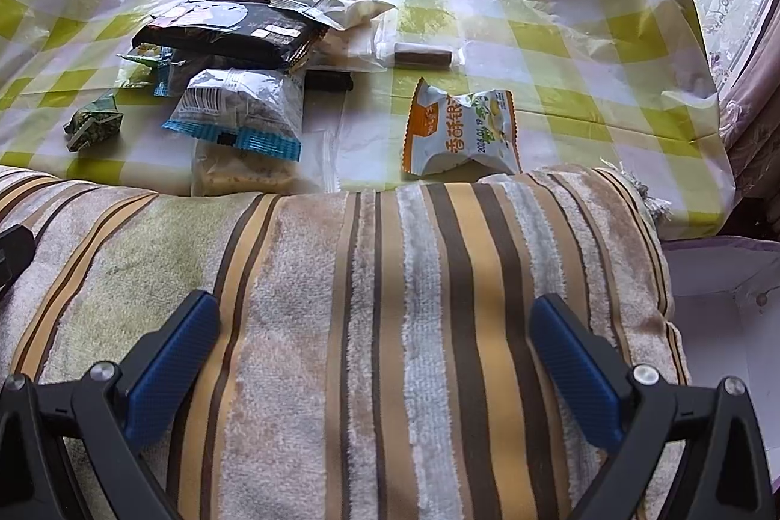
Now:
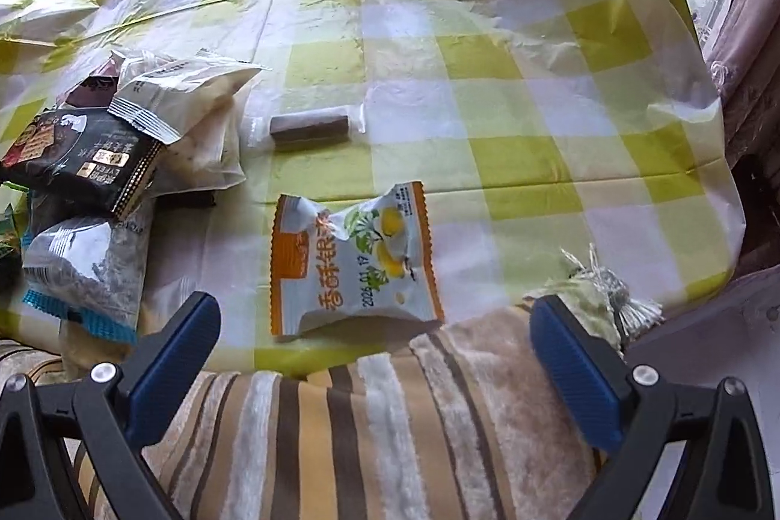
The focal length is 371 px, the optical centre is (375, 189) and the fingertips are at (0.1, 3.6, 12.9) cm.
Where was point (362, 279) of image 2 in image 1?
[478, 133]
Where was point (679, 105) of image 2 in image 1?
[685, 94]
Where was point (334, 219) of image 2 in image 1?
[457, 97]
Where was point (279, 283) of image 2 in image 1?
[411, 137]
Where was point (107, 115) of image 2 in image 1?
[269, 8]
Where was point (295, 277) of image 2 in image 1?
[423, 135]
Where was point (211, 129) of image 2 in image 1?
[357, 36]
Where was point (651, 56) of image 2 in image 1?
[667, 56]
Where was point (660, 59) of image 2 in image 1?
[673, 59]
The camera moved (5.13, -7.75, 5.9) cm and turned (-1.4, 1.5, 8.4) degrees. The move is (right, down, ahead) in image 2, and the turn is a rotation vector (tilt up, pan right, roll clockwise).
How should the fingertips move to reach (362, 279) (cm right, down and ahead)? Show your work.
Same point in image 1: (478, 133)
Lens distortion: small
Corrected for the turn = (478, 133) rotated by (1.4, -1.5, -8.4) degrees = (458, 110)
Parallax in y = 110 - 279 = -169 px
Pixels from centre = 110 - 189 = -79 px
Depth = (focal length × move down - pixels from centre × move ahead) / parallax = (371 × (-7.75) - (-79) × 5.9) / (-169) = (-2875.25 - (-466.1)) / (-169) = -2409.15 / (-169) = 14.3 cm
Right of the camera = (x - centre x) × depth / focal length = (362 - 375) × 14.3 / 371 = -0.5 cm
Down from the camera = (y - centre y) × depth / focal length = (279 - 189) × 14.3 / 371 = 3.5 cm
From the fingertips = (right, down, depth) - fingertips = (-0.5, 3.5, 14.3) - (0.1, 3.6, 12.9) = (-0.6, -0.1, 1.4) cm
Between the fingers? maybe
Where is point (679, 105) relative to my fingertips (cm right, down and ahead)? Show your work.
Same point in image 1: (685, 94)
Lens distortion: too large to triangulate
Estimated depth ≈ 19.7 cm
Right of the camera ≈ 22.1 cm
Down from the camera ≈ -6.1 cm
From the fingertips = (right, down, depth) - fingertips = (22.1, -6.1, 19.7) - (0.1, 3.6, 12.9) = (22.0, -9.7, 6.8) cm
Between the fingers? no
